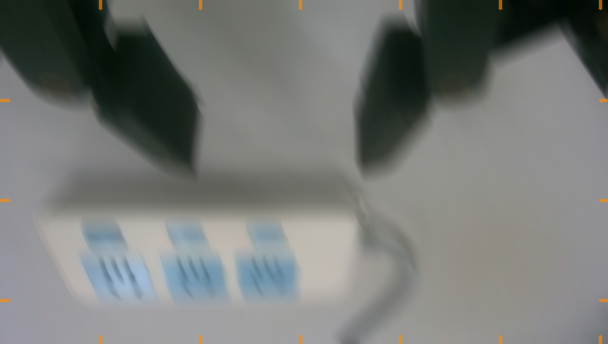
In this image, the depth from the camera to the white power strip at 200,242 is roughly 0.166 m.
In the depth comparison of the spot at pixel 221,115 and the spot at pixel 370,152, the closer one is the spot at pixel 370,152.
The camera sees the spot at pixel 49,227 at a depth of 0.155 m.
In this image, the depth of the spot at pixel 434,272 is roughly 0.237 m.
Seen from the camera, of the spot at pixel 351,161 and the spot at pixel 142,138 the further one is the spot at pixel 351,161.
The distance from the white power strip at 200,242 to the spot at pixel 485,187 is 0.176 m.
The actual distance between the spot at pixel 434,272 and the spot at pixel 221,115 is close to 0.193 m.
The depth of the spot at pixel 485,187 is 0.197 m.
